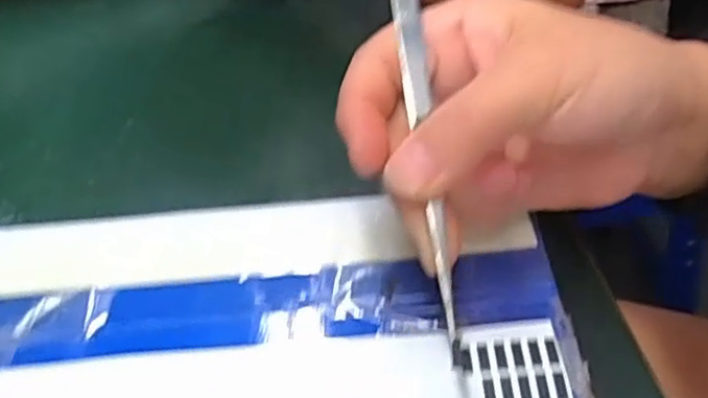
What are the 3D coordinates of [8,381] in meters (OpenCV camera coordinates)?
(-0.099, 0.052, 0.228)

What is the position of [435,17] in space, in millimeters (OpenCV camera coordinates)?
(27, -59, 227)

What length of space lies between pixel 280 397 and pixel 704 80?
160mm

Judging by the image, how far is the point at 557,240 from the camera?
0.262 meters

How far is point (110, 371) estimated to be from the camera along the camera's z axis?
0.742ft

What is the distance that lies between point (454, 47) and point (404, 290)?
0.263ft

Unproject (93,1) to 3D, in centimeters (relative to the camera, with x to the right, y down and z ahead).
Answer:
(-13.4, -10.4, 38.5)

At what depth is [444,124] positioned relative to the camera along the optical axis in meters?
0.201

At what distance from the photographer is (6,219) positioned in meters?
0.283

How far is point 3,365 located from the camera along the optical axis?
0.762 ft

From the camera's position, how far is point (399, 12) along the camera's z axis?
22.8 centimetres

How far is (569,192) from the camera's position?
231mm

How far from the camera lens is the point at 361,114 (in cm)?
21.6

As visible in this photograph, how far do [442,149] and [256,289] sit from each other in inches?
3.32

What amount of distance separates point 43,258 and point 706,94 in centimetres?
22.7

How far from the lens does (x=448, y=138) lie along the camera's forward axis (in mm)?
201

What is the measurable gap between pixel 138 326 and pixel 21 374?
3.4 cm

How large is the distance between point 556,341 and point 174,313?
0.395 feet
